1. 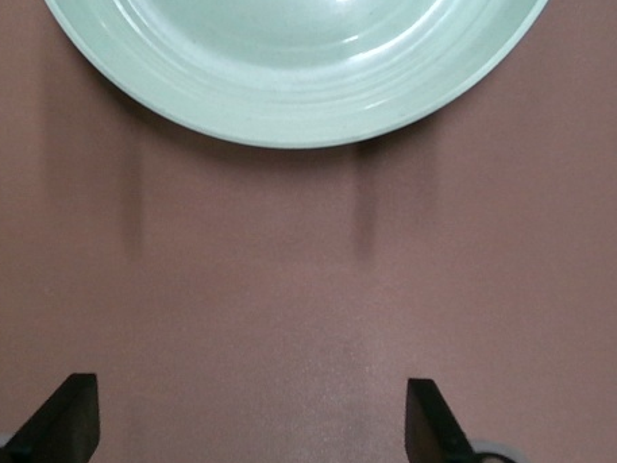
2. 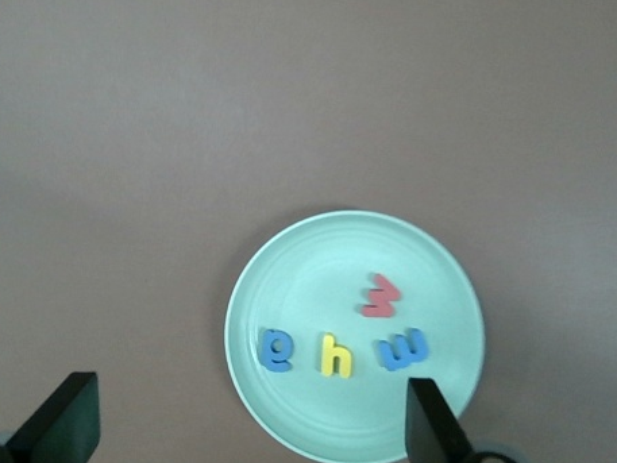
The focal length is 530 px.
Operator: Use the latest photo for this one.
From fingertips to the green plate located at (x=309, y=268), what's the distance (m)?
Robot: roughly 0.269 m
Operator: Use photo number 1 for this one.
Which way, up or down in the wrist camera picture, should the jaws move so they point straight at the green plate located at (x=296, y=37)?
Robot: up
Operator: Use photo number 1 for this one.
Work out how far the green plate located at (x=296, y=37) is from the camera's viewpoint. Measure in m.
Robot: roughly 0.203 m
